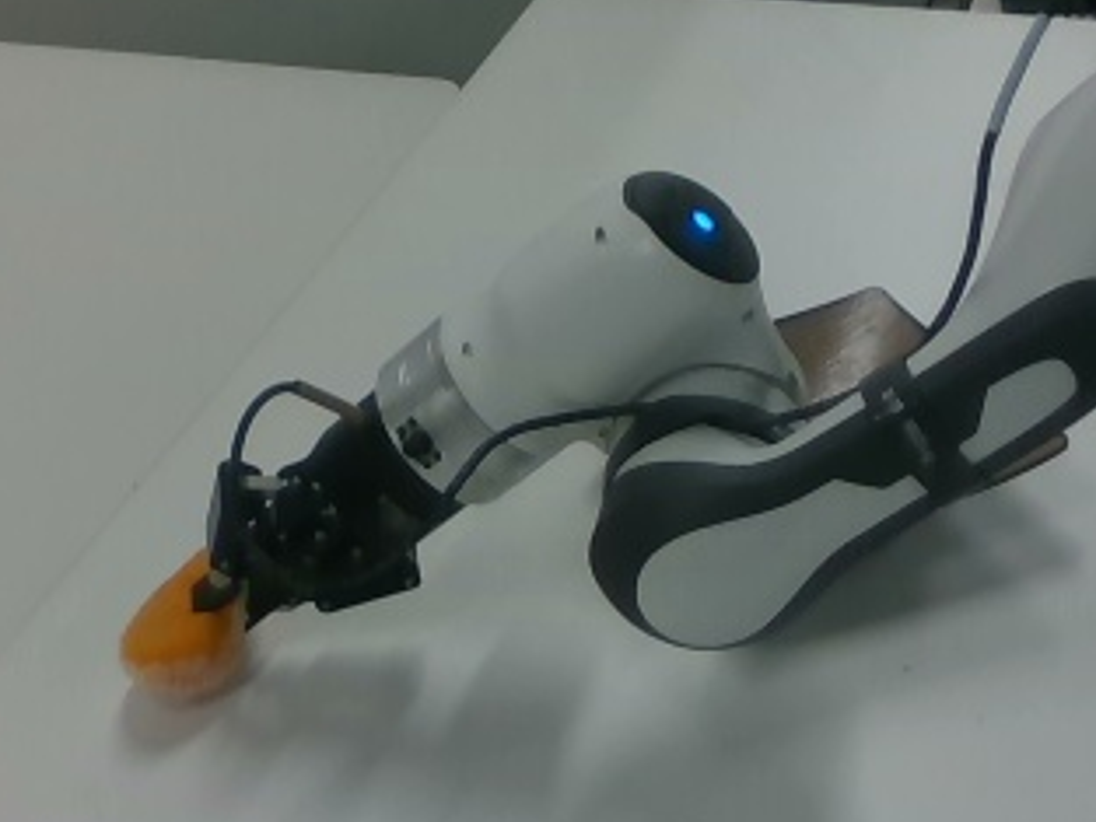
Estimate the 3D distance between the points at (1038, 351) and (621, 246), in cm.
18.3
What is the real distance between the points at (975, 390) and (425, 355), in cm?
25.9
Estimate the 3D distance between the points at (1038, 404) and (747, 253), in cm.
14.9
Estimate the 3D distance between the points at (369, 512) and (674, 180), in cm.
21.9
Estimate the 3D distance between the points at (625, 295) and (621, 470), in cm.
8.2
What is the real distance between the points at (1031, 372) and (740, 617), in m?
0.16
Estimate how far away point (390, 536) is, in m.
1.05
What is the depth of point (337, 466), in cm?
104.2
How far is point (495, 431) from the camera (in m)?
0.99
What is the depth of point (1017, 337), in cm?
86.4
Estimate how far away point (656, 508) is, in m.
0.92
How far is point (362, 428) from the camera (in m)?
1.04
